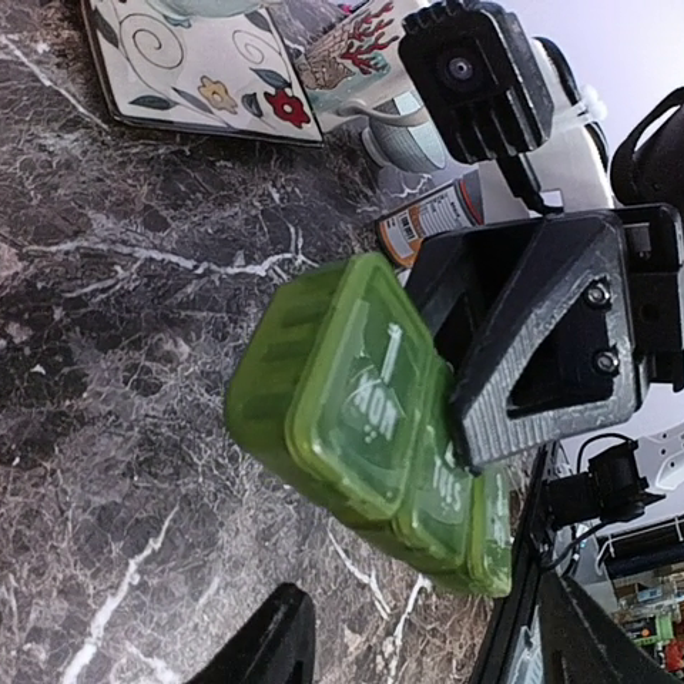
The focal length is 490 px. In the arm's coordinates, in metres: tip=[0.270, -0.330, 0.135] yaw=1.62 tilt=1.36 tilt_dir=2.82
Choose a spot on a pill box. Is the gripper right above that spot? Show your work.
Pill box: pixel (359, 413)
Where the gripper would land: (138, 611)
Offset right in the image ~ -0.043 m (measured in the arm's xy plane; from this camera angle, the point appears right of the landing spot)
Offset up in the image ~ 0.019 m
Image right, in the arm's axes = (cos(yaw), sin(yaw)) = (cos(1.62), sin(1.62)) = (-0.049, 0.999)
Image up, in the arm's axes = (-sin(yaw), cos(yaw)) = (-0.999, -0.049)
Move = offset right * image right + offset up * image up = -0.043 * (-0.049, 0.999) + 0.019 * (-0.999, -0.049) = (-0.017, -0.044) m
Target = tip + move = (0.270, -0.330) + (-0.017, -0.044) = (0.253, -0.374) m
Length of the move = sqrt((-0.017)**2 + (-0.044)**2) = 0.047 m
Lined up (within 0.02 m)? 0.047 >= 0.02, so no
